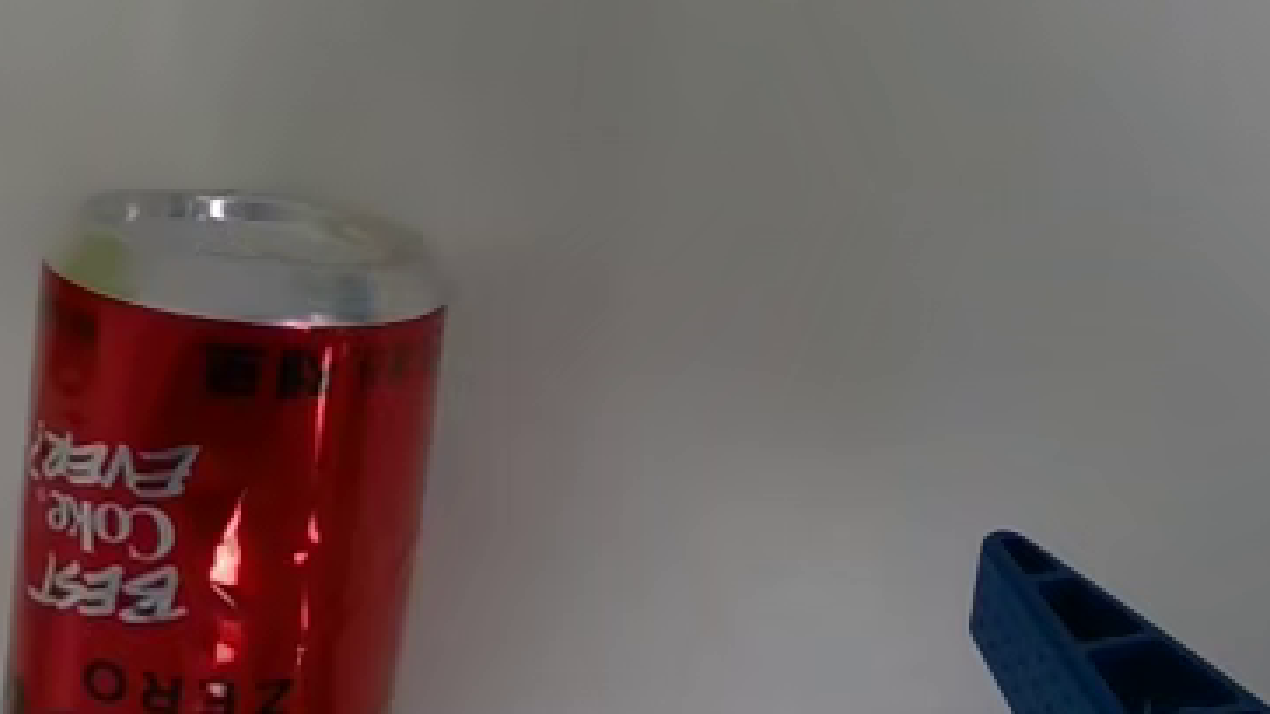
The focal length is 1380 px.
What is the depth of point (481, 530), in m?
0.206
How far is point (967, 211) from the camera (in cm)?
18.6
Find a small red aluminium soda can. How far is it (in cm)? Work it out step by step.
Position in the image: (204, 642)
Opposite edges: (14, 611), (397, 648)
Size in the image = √((397 - 14)² + (648 - 611)²) = 385 px
True size ≈ 4.9 cm
Distance from the camera = focal length · true size / size in the image = 1380 · 4.9 / 385 = 17.6 cm
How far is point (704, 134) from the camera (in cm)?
19.2
